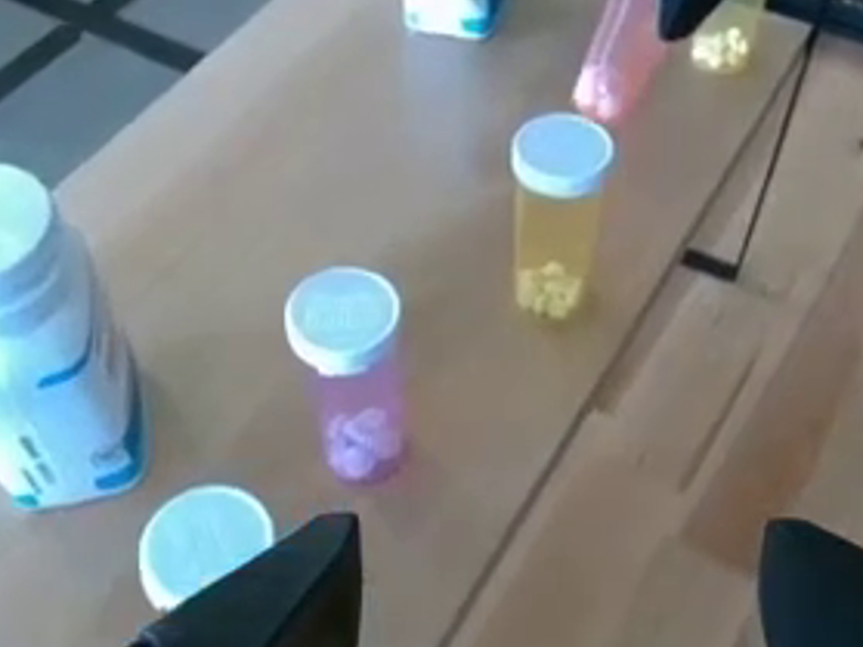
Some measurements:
If a sheet were pulled sideways across the picture so it covered the pink bottle @ x=341, y=311 before the yellow bottle @ x=561, y=150, which side would it come from, right or left?
left

To narrow the gap between the pink bottle @ x=341, y=311 and the yellow bottle @ x=561, y=150 by nudging only the yellow bottle @ x=561, y=150, which side of the yellow bottle @ x=561, y=150 do you touch, right or left, in the camera's view?
right

